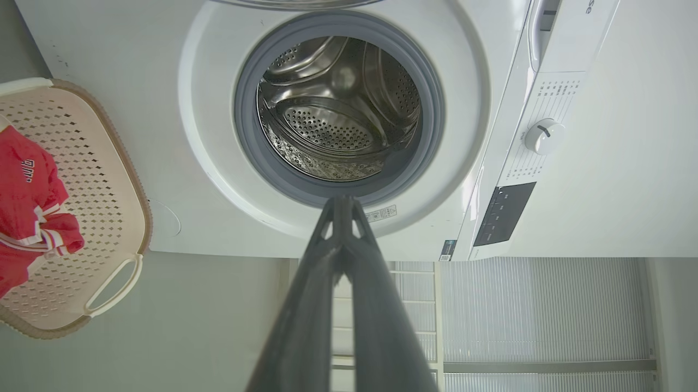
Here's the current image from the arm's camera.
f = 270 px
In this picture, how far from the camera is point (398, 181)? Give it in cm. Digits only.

50.7

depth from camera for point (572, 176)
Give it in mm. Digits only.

501

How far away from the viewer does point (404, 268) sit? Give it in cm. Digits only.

182.1

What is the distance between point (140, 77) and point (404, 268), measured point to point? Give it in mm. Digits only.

1742

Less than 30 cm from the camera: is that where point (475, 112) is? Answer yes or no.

no

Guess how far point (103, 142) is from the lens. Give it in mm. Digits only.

407

